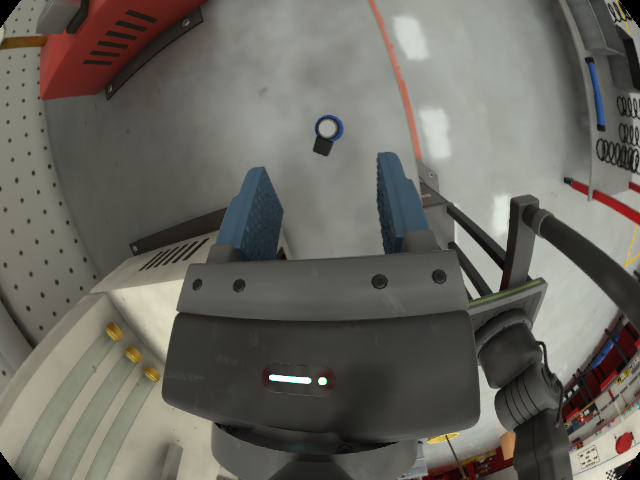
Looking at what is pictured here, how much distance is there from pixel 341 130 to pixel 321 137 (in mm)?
19

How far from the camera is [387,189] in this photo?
0.092 meters

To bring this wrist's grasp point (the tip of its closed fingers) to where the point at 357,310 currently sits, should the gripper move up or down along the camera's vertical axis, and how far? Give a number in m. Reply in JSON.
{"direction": "down", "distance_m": 0.050}

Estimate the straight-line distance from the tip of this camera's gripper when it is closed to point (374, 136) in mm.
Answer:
123

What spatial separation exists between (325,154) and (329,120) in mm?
34

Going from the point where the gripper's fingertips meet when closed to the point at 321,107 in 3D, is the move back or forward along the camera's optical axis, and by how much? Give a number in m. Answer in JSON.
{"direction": "forward", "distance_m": 0.076}

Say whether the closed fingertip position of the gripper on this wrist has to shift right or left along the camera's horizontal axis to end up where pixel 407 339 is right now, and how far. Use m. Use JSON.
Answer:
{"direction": "right", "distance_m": 0.019}

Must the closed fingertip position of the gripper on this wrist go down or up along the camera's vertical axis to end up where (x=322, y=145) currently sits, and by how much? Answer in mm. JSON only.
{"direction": "up", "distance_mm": 41}

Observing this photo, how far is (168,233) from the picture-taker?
28.7 cm

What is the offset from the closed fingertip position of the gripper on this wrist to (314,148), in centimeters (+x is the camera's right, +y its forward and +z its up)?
(-0.7, 4.5, 4.0)

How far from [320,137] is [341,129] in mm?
19

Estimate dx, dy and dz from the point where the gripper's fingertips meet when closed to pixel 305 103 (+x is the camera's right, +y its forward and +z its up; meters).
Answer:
(-0.017, 0.076, 0.105)

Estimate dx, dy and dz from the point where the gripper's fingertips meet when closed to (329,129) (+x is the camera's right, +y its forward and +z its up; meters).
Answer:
(0.004, 0.019, 0.044)

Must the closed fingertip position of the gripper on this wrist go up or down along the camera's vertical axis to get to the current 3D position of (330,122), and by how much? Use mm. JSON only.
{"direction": "up", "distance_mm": 49}

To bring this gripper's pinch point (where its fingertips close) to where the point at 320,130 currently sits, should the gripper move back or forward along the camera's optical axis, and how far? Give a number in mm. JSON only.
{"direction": "forward", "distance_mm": 19}

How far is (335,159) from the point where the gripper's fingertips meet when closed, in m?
0.113

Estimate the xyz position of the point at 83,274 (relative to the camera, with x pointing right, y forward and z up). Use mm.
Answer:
(-557, 335, -81)

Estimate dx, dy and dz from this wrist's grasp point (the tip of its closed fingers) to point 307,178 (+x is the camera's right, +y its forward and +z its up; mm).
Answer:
(-16, 112, 34)

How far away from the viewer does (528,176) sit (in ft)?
3.093

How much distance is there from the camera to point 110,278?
0.796 feet
